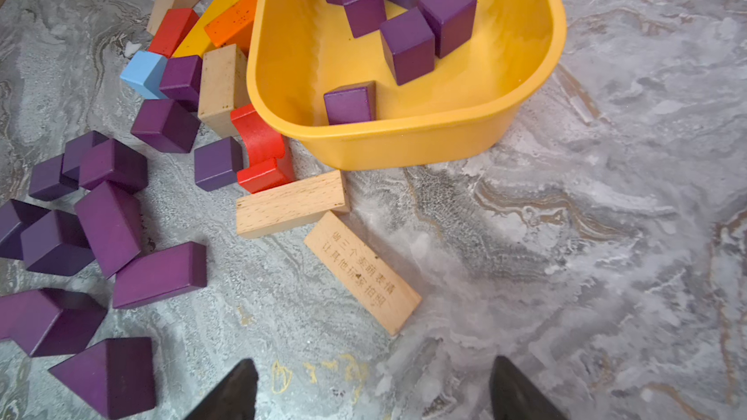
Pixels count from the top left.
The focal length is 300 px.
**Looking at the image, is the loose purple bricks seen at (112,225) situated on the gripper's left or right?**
Left for the loose purple bricks seen at (112,225).

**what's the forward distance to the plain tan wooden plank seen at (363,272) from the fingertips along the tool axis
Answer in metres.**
Around 0.074 m forward.

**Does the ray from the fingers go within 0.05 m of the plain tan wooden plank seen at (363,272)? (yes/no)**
yes

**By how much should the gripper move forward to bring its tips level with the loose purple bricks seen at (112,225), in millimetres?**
Estimated 119 mm.

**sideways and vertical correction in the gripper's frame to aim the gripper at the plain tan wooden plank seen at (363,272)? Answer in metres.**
It's 0.004 m left and 0.021 m down.

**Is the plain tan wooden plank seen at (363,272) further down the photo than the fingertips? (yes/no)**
No.

